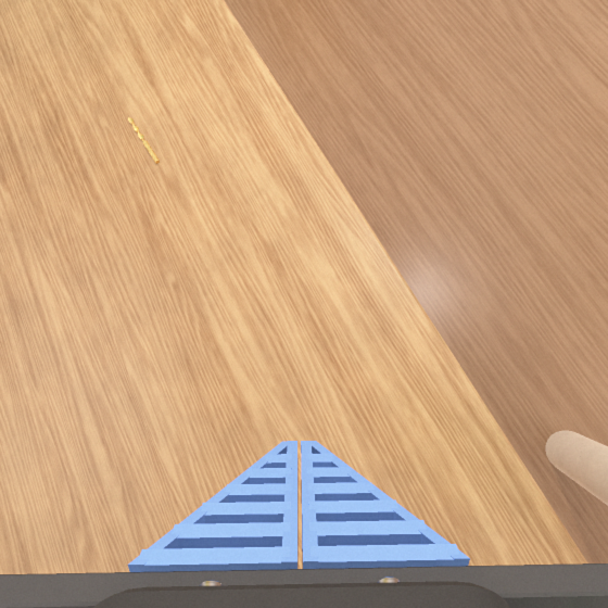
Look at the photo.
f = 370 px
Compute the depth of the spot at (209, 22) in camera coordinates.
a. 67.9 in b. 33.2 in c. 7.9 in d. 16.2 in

d. 16.2 in

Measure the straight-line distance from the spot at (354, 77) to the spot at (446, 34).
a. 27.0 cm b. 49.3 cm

a. 27.0 cm

